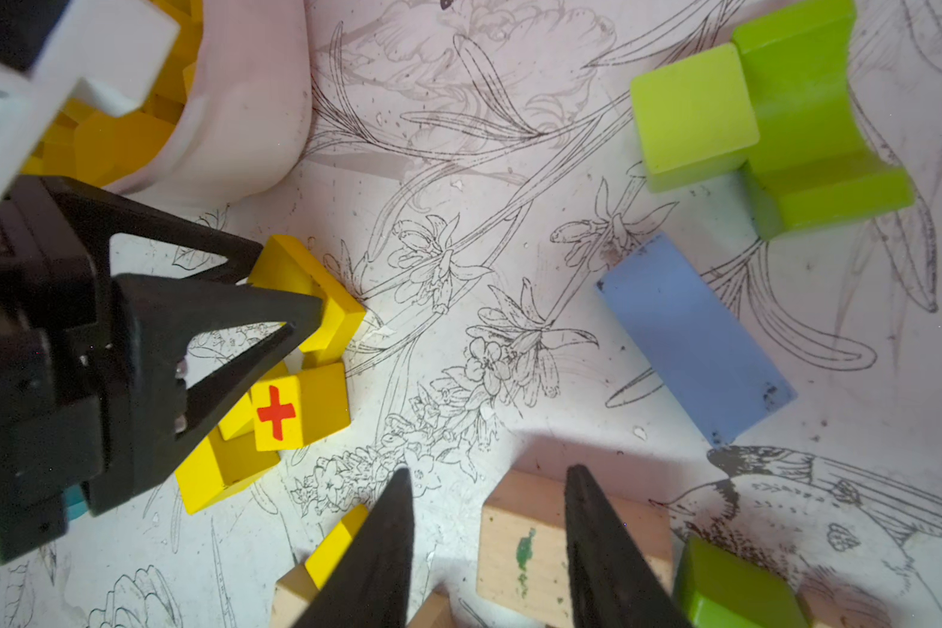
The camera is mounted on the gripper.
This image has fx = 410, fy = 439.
If a gradient fades the image to black at its top edge, which of the blue bar or the tan block at pixel (526, 537) would be dimmed more? The blue bar
Relative to the red-cross cube at pixel (276, 412), is steering to the left a move toward or away from it? Toward
Looking from the camera, on which side of the tan block at pixel (526, 537) would you fail to find the blue bar, left or right? Left
If the gripper drifted off the tan block at pixel (526, 537) and ended up over the blue bar, which way did it drift, left or right? Right
Suppose the picture is shown in a mirror. Does the red-cross cube at pixel (276, 412) then appear on the right? Yes
